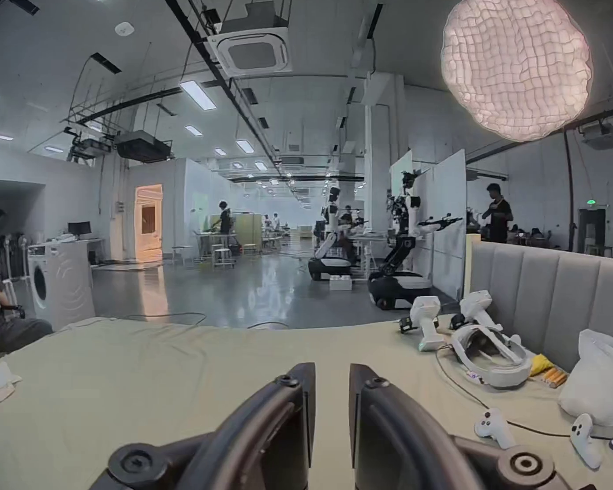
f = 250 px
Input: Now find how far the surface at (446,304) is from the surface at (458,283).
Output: 0.28 metres
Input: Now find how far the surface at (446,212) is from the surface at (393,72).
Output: 4.72 metres
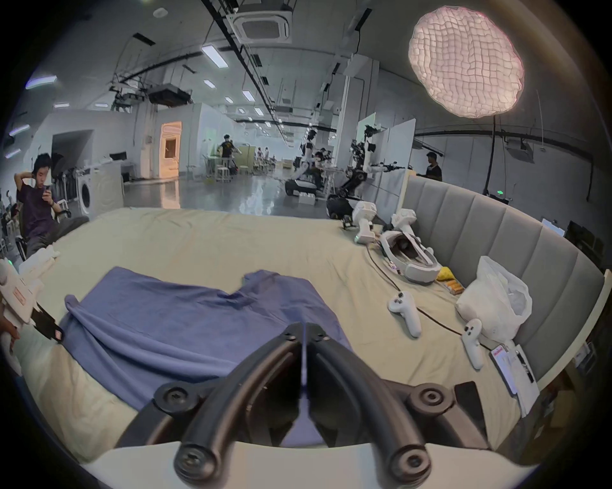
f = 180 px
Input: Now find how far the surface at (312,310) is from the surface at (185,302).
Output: 0.28 metres
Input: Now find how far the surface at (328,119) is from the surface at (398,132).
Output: 4.72 metres
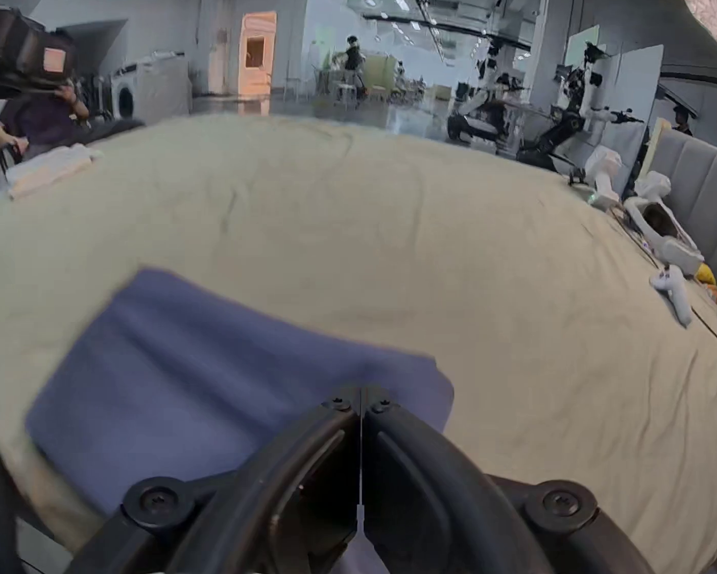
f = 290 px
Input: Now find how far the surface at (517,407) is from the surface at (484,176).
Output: 0.59 metres
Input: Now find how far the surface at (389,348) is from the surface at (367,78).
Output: 7.05 metres
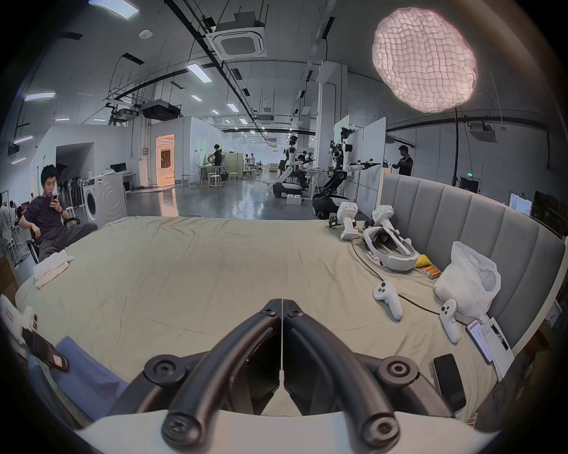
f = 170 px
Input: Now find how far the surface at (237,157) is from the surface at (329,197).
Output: 5.00 metres
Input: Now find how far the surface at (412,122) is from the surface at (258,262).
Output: 8.77 metres
